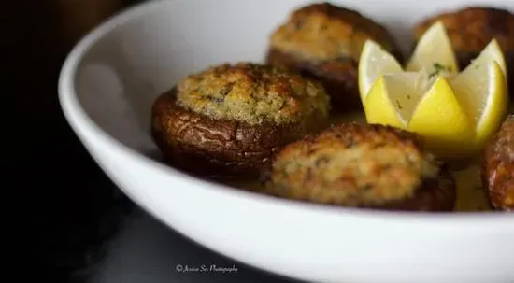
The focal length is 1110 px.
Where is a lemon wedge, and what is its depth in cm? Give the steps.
Position in the image: (437, 93)
Edges: (359, 75), (505, 108)
Span in pixels = sqrt((505 - 359)^2 + (108 - 75)^2) = 150 px
Actual span: about 5.7 cm
Distance from the camera = focal length * actual span / span in pixels = 1110 * 5.7 / 150 = 42.2 cm
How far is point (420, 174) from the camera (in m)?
0.365
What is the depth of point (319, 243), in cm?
32.7
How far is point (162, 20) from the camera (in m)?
0.486
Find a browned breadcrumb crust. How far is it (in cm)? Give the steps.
Position in the image: (363, 170)
Edges: (273, 162), (452, 179)
Span in pixels = sqrt((452 - 273)^2 + (179 - 162)^2) = 180 px
Actual span: about 5.9 cm
Distance from the camera = focal length * actual span / span in pixels = 1110 * 5.9 / 180 = 36.4 cm
